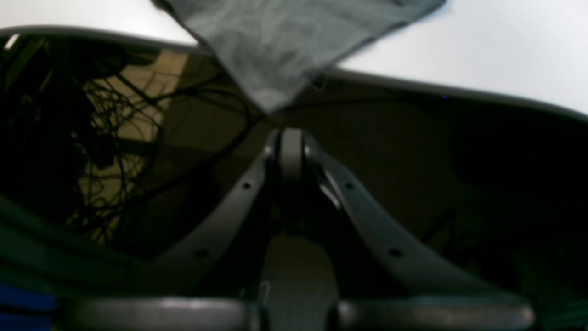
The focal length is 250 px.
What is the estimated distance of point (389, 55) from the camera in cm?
18.4

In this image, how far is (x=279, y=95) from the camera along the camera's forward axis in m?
0.168

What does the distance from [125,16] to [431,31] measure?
0.231 metres

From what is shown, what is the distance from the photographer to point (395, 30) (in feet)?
0.654

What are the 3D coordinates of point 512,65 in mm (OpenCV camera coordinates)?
(176, -82, 201)

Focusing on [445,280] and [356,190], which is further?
[356,190]

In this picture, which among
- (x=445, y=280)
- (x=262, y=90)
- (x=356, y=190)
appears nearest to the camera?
(x=445, y=280)

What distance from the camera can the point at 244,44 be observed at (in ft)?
0.548

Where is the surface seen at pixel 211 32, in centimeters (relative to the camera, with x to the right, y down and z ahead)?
(-5.6, -8.8, 16.6)

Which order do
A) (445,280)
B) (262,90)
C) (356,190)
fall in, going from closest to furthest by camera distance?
(445,280) < (356,190) < (262,90)

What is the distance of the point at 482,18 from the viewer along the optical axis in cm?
22.7

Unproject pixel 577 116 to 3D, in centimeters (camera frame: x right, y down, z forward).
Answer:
(22.1, -3.8, 19.3)

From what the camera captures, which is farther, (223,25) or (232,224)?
(223,25)

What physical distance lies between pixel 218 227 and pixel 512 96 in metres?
0.226

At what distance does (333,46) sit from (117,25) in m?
0.145

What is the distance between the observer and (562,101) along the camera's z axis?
0.189 metres

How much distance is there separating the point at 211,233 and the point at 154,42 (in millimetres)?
157

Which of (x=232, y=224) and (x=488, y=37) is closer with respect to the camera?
(x=232, y=224)

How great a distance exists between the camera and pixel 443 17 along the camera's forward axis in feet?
0.717

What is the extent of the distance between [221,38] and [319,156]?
0.121 metres

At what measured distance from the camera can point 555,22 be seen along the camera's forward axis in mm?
244

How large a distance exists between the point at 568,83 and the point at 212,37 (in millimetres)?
280

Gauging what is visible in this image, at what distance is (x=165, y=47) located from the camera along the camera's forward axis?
167 millimetres
